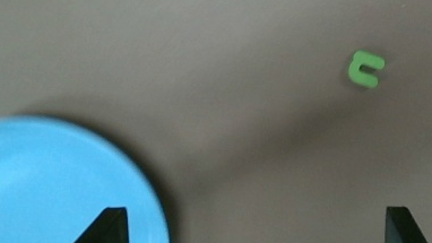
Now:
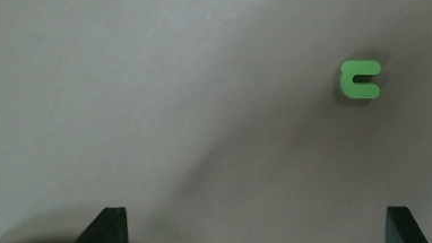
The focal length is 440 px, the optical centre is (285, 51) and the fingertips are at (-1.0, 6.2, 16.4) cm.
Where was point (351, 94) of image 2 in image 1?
[354, 78]
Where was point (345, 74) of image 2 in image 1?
[354, 61]
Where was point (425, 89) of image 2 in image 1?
[413, 94]
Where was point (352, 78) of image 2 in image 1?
[359, 66]
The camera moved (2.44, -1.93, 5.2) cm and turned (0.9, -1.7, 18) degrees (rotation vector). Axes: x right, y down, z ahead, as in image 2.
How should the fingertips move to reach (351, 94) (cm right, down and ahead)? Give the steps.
Same point in image 1: (354, 78)
Lens distortion: small
Without the rotation = (354, 78) rotated by (-0.9, 1.7, -18) degrees = (373, 60)
Parallax in y = 60 - 94 = -34 px
Pixels from centre = 60 - 51 = 9 px
Depth = (focal length · move down - pixels from centre · move ahead) / parallax = (440 · (-1.93) - 9 · 5.2) / (-34) = (-849.2 - 46.8) / (-34) = -896 / (-34) = 26.4 cm
Right of the camera = (x - centre x) · depth / focal length = (351 - 285) · 26.4 / 440 = 4.0 cm
Down from the camera = (y - centre y) · depth / focal length = (94 - 51) · 26.4 / 440 = 2.6 cm
From the fingertips = (right, down, depth) - fingertips = (4.0, 2.6, 26.4) - (-1.0, 6.2, 16.4) = (5.0, -3.6, 10.0) cm
Would the fingertips close on that exact spot? no
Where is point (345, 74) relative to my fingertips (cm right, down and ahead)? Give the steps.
Same point in image 1: (354, 61)
Lens distortion: small
Without the rotation = (354, 61) rotated by (-0.9, 1.7, -18) degrees = (368, 44)
Parallax in y = 44 - 74 = -30 px
Pixels from centre = 44 - 51 = -7 px
Depth = (focal length · move down - pixels from centre · move ahead) / parallax = (440 · (-1.93) - (-7) · 5.2) / (-30) = (-849.2 - (-36.4)) / (-30) = -812.8 / (-30) = 27.1 cm
Right of the camera = (x - centre x) · depth / focal length = (345 - 285) · 27.1 / 440 = 3.7 cm
Down from the camera = (y - centre y) · depth / focal length = (74 - 51) · 27.1 / 440 = 1.4 cm
From the fingertips = (right, down, depth) - fingertips = (3.7, 1.4, 27.1) - (-1.0, 6.2, 16.4) = (4.7, -4.8, 10.7) cm
Would the fingertips close on that exact spot? no
